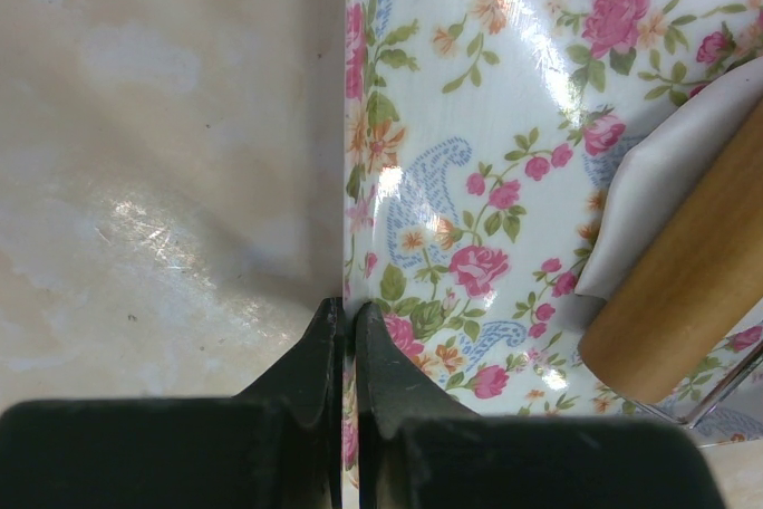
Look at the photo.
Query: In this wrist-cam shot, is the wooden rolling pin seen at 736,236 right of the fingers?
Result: yes
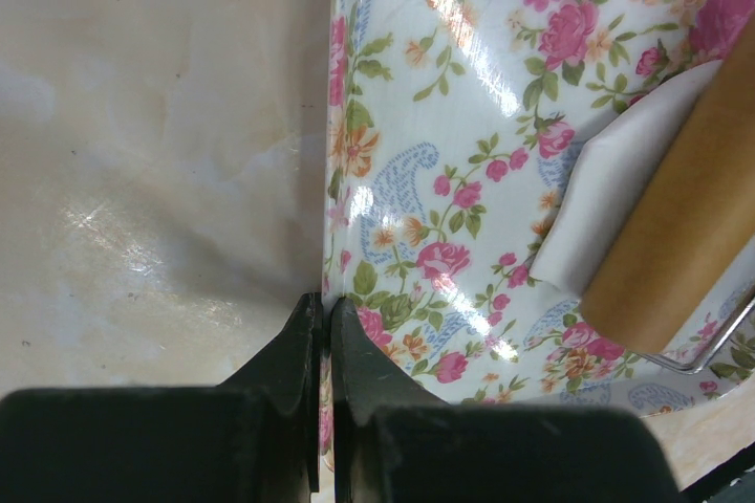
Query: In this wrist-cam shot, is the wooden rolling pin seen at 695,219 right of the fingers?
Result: yes
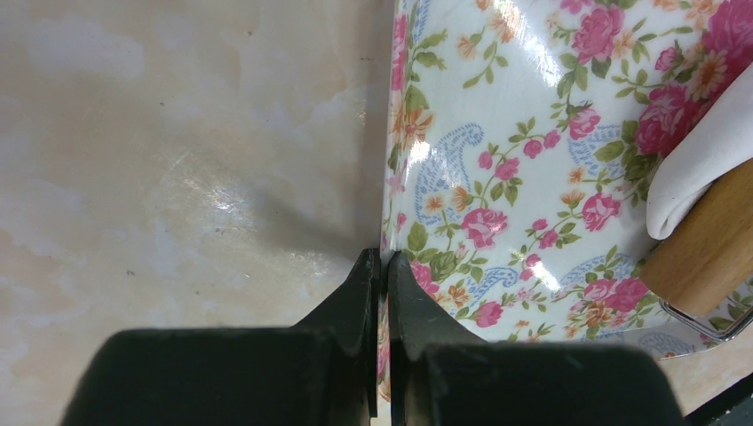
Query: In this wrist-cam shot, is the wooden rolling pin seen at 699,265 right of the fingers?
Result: yes
